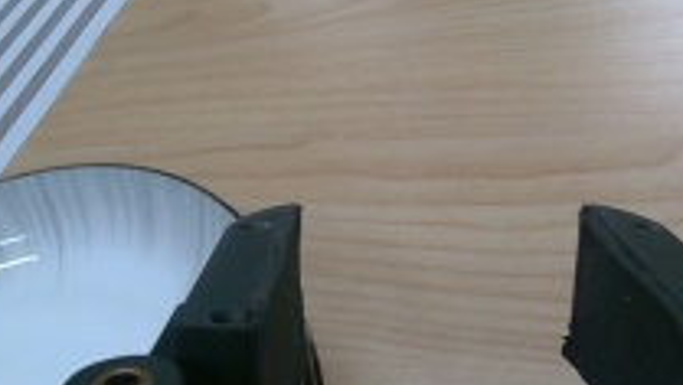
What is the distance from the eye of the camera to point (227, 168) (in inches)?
10.75

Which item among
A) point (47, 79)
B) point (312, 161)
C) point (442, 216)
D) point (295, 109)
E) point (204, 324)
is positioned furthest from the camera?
point (47, 79)

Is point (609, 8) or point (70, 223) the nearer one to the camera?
point (70, 223)

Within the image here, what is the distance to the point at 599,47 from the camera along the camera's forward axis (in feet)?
0.842

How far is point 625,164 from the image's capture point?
217 millimetres

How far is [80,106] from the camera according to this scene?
1.097 ft

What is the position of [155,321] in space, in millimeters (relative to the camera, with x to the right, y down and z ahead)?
(-51, 36, 199)

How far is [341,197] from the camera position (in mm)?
245

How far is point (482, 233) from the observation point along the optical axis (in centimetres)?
21.6

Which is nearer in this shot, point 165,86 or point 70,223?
point 70,223

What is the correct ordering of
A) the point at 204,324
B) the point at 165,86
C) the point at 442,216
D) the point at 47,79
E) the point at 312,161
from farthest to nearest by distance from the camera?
1. the point at 47,79
2. the point at 165,86
3. the point at 312,161
4. the point at 442,216
5. the point at 204,324

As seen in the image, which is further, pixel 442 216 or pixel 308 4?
pixel 308 4

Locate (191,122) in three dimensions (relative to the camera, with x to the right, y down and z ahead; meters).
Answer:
(-0.062, -0.029, 0.300)

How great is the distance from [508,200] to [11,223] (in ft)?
0.501

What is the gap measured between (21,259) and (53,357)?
0.110ft

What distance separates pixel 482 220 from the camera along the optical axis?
8.66 inches

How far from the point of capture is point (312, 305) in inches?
8.55

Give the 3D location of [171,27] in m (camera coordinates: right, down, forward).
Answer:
(-0.083, -0.081, 0.359)

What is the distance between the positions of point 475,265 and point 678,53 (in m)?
0.110

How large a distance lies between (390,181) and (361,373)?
2.85 inches

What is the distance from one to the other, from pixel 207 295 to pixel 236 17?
0.285 meters

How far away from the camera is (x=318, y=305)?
216mm
